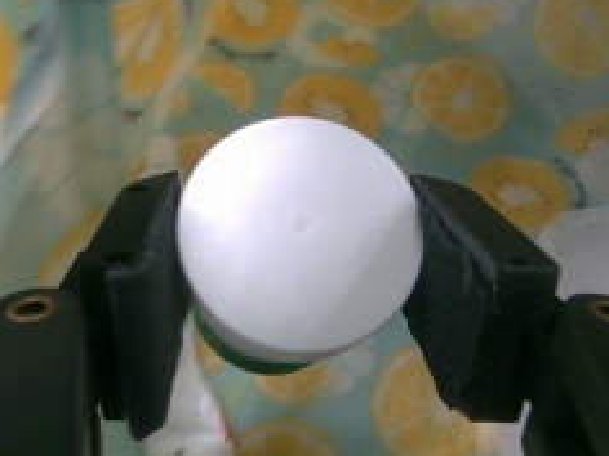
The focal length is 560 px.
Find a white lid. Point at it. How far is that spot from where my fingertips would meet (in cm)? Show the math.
Where the fingertips would meet: at (280, 249), depth ≈ 10.8 cm
White lid: at (298, 217), depth ≈ 8.3 cm
Ahead = object depth - fingertip depth = 8.3 - 10.8 = -2.5 cm
Right of the fingertips ≈ 0.2 cm
Down from the fingertips ≈ -0.4 cm
Distance = sqrt(ahead^2 + right^2 + down^2) = sqrt((-2.5)^2 + 0.2^2 + (-0.4)^2) = 2.5 cm
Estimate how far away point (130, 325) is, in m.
0.072
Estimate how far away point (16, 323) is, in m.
0.069
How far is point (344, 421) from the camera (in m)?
0.218
